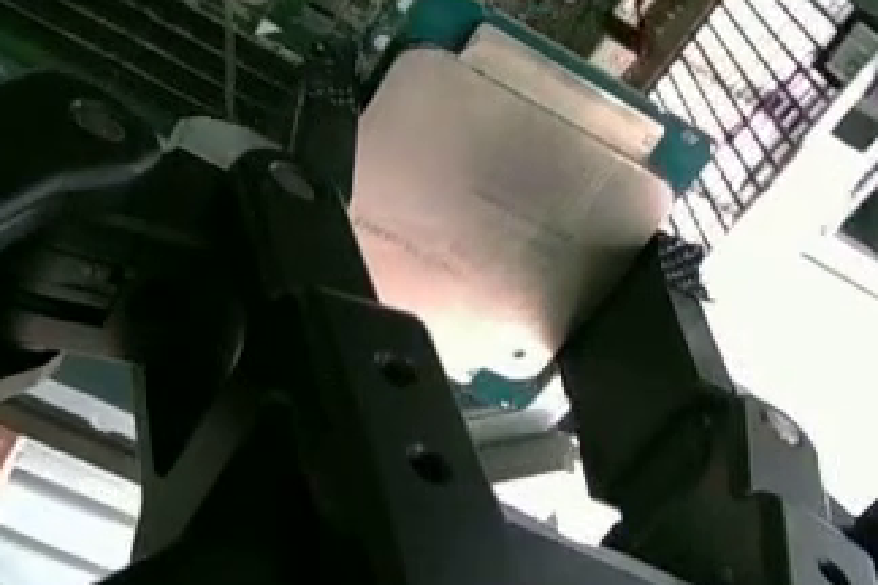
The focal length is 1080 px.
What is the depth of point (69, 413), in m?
0.25
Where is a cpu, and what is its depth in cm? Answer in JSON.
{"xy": [502, 185], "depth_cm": 14.0}
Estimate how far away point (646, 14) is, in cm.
33.5
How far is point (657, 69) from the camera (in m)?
0.33
